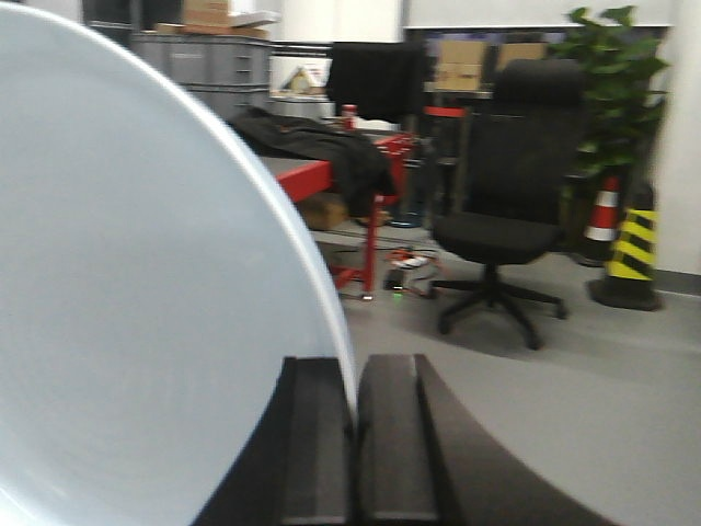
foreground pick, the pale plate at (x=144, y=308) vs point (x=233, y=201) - point (x=233, y=201)
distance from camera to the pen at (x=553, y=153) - can't see any pen
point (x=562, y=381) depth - 2.061 m
